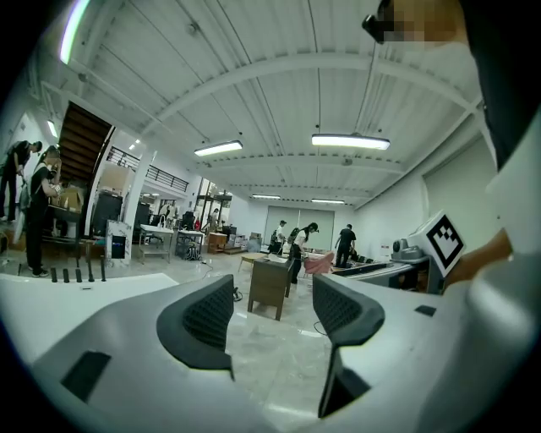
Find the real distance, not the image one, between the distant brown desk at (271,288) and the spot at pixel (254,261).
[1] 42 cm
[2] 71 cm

[1] 42 cm

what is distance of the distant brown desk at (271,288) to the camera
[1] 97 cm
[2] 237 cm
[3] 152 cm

[3] 152 cm

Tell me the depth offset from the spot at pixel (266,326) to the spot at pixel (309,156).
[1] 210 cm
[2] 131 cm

[2] 131 cm

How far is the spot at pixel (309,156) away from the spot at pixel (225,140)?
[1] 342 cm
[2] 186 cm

[2] 186 cm

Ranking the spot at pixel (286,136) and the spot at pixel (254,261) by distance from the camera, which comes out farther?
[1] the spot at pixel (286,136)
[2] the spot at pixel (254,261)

[1] the spot at pixel (286,136)

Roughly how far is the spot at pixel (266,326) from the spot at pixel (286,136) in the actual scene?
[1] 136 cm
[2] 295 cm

[2] 295 cm

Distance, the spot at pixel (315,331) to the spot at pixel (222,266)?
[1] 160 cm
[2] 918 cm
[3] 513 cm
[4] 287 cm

[4] 287 cm

